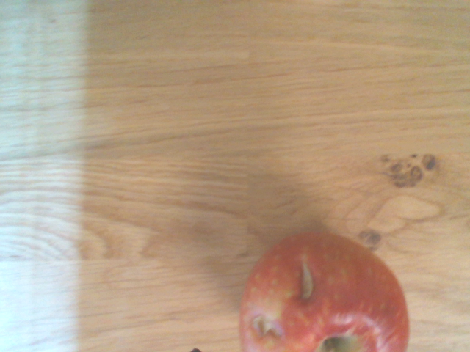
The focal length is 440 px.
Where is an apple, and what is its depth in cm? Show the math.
Pixel: (320, 293)
Endpoints: (244, 292), (402, 292)
Apparent span = 402 - 244 = 158 px
Physical span ≈ 6.5 cm
Depth = focal length · physical span / apparent span = 440 · 6.5 / 158 = 18.1 cm
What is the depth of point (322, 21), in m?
0.227
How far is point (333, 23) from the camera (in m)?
0.227
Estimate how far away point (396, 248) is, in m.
0.228
